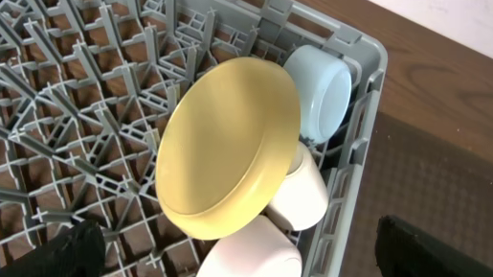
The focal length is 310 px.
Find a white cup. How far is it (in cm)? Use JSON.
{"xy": [297, 208], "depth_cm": 31.7}
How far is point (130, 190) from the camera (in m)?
0.351
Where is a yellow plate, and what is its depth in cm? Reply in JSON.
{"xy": [227, 150], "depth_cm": 26.2}
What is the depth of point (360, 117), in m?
0.367
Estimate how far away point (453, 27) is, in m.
0.526
